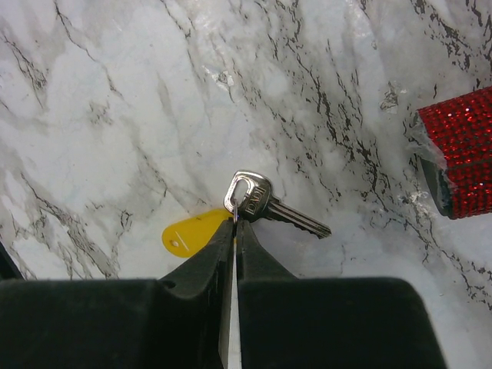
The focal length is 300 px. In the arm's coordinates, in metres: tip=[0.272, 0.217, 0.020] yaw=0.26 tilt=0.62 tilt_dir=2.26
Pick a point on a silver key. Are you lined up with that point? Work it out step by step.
Silver key: pixel (258, 204)
Spot straight below the gripper: (239, 220)
Offset right in the picture ≈ 0.010 m
Offset up in the picture ≈ 0.011 m
Picture right, in the arm's axes = (cos(yaw), sin(yaw)) = (cos(0.26), sin(0.26)) = (0.966, 0.257)
Picture up, in the arm's axes = (-sin(yaw), cos(yaw)) = (-0.257, 0.966)
Move = offset right · picture right + offset up · picture up = 0.010 · (0.966, 0.257) + 0.011 · (-0.257, 0.966) = (0.007, 0.013) m
Target = tip + move = (0.272, 0.217) + (0.007, 0.013) = (0.279, 0.230) m
Distance to move = √(0.007² + 0.013²) = 0.015 m
Lined up (within 0.02 m)? 0.015 < 0.02, so yes
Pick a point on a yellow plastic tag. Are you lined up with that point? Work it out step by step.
Yellow plastic tag: pixel (185, 237)
Spot straight below the gripper: (239, 220)
Offset right in the picture ≈ -0.031 m
Offset up in the picture ≈ -0.013 m
Picture right, in the arm's axes = (cos(yaw), sin(yaw)) = (cos(0.26), sin(0.26)) = (0.966, 0.257)
Picture up, in the arm's axes = (-sin(yaw), cos(yaw)) = (-0.257, 0.966)
Move = offset right · picture right + offset up · picture up = -0.031 · (0.966, 0.257) + (-0.013) · (-0.257, 0.966) = (-0.027, -0.021) m
Target = tip + move = (0.272, 0.217) + (-0.027, -0.021) = (0.245, 0.196) m
Distance to move = √((-0.027)² + (-0.021)²) = 0.034 m
Lined up (within 0.02 m)? 0.034 ≥ 0.02, so no
